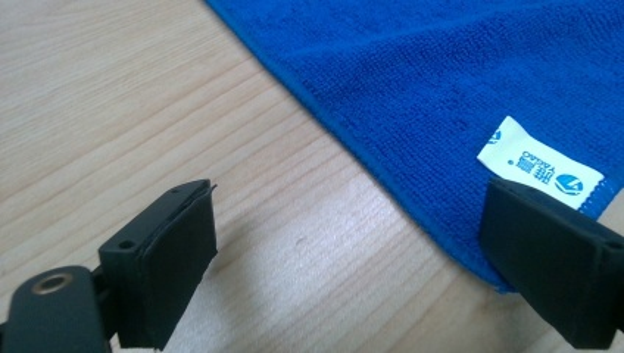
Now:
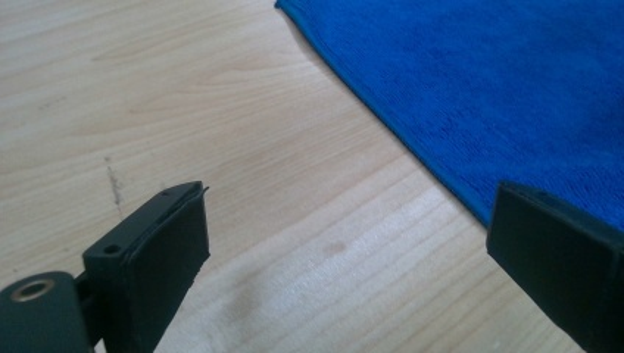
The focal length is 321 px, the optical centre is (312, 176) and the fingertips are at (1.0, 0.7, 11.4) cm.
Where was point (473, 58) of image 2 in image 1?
out of view
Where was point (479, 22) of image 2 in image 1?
out of view
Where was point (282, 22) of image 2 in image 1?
out of view
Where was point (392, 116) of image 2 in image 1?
[231, 13]
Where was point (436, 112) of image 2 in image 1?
[281, 4]
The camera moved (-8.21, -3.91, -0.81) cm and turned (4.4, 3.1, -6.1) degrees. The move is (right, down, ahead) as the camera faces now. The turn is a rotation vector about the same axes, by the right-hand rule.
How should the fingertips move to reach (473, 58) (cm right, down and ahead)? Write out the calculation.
Match in image 1: out of view, so can't triangulate
Depth ≈ 19.5 cm
Right of the camera ≈ 9.9 cm
Down from the camera ≈ -7.3 cm
From the fingertips = (right, down, depth) − fingertips = (9.9, -7.3, 19.5) − (1.0, 0.7, 11.4) = (8.9, -8.0, 8.1) cm
Between the fingers? no
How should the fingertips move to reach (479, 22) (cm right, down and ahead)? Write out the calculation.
Match in image 1: out of view, so can't triangulate
Depth ≈ 21.5 cm
Right of the camera = (x − centre x) × depth ÷ focal length = (479 − 312) × 21.5 ÷ 321 = 11.2 cm
Down from the camera = (y − centre y) × depth ÷ focal length = (22 − 176) × 21.5 ÷ 321 = -10.3 cm
From the fingertips = (right, down, depth) − fingertips = (11.2, -10.3, 21.5) − (1.0, 0.7, 11.4) = (10.2, -11.0, 10.1) cm
Between the fingers? no
